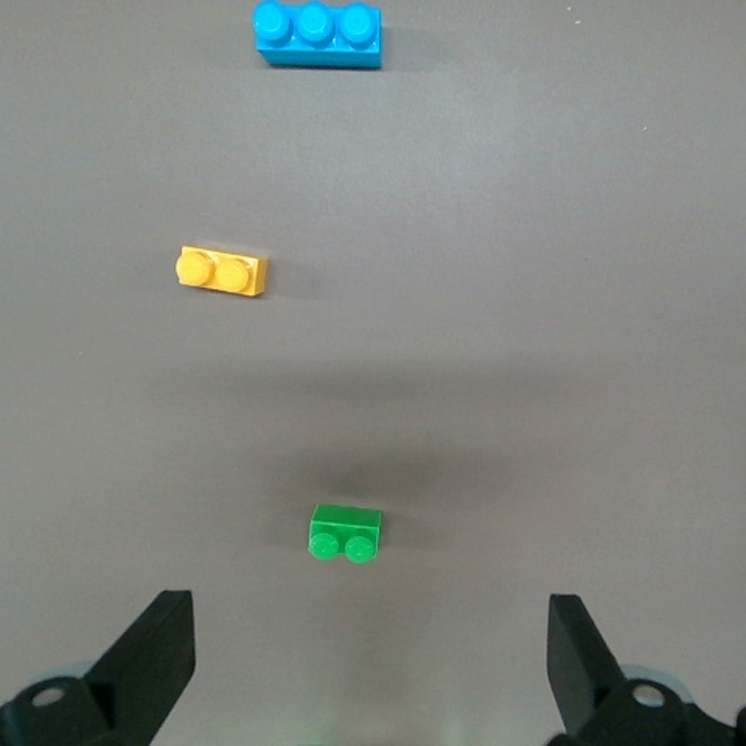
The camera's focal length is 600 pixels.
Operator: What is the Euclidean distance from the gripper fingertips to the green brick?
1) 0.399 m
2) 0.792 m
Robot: 1
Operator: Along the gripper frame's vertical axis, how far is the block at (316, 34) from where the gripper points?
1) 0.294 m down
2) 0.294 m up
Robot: 2
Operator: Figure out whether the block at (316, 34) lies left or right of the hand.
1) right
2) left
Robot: 2
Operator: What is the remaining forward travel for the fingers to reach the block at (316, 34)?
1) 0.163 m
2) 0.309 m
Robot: 2
